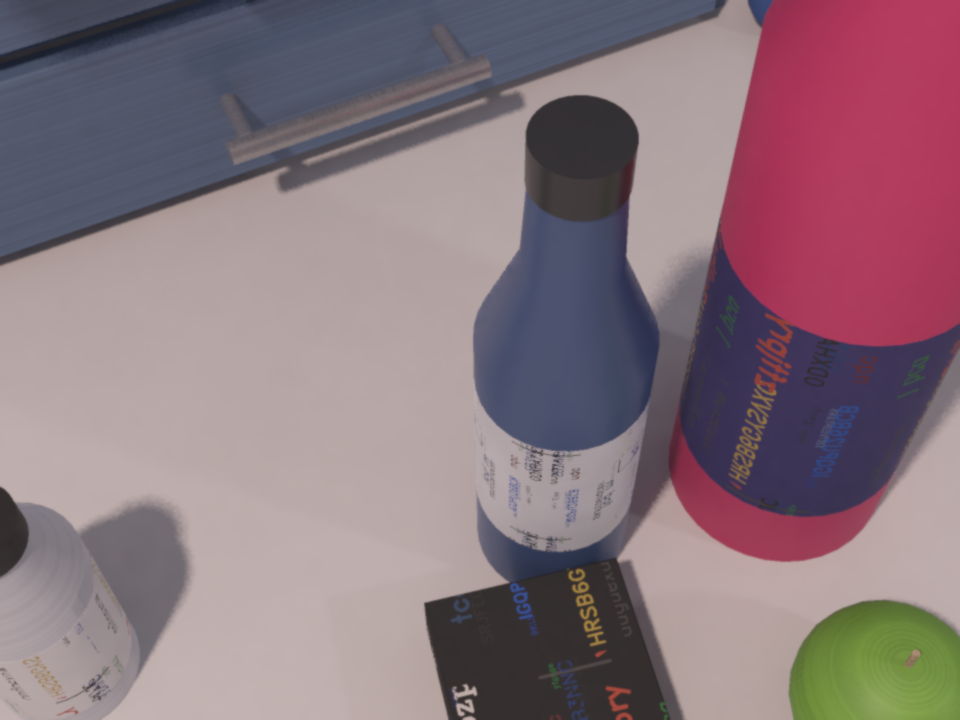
Q: is the camera less than 0.2 m away from the bottle at (564, 353)
(a) Yes
(b) No
A: (b) No
Q: Which one's nearer, the spot at (42, 199) or the spot at (789, 351)?
(a) the spot at (789, 351)
(b) the spot at (42, 199)
A: (a) the spot at (789, 351)
Q: Nearer to camera: the spot at (725, 448), or the spot at (941, 201)?
(a) the spot at (941, 201)
(b) the spot at (725, 448)
A: (a) the spot at (941, 201)
Q: Report the point-to-point distance between the spot at (789, 351) and the bottle at (564, 353).
(a) 0.04 m
(b) 0.03 m
(c) 0.08 m
(d) 0.01 m
A: (c) 0.08 m
Q: The spot at (589, 415) nearer to the lens than the spot at (114, 68)?
(a) No
(b) Yes
A: (b) Yes
Q: How far is it from the spot at (589, 415) over to the spot at (42, 199)?
(a) 0.22 m
(b) 0.30 m
(c) 0.15 m
A: (b) 0.30 m
Q: What's the 3D distance the spot at (114, 68) to the spot at (217, 54)?
(a) 0.04 m
(b) 0.08 m
A: (a) 0.04 m
Q: How far from the camera would you say the spot at (217, 54) is?
(a) 2.21 m
(b) 1.13 m
(c) 0.57 m
A: (c) 0.57 m
